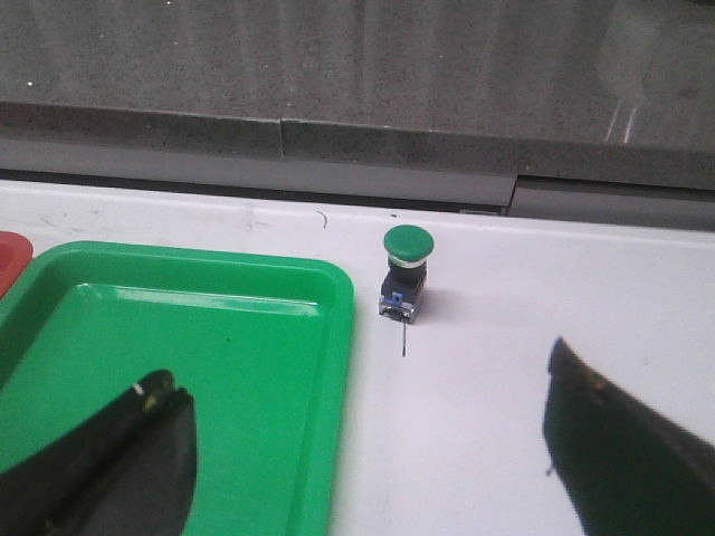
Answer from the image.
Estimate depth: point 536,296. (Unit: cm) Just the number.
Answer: 47.5
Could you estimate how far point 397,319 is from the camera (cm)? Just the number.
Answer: 44.8
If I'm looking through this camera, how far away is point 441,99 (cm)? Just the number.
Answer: 54.4
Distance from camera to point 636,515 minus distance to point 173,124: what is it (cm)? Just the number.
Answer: -43.3
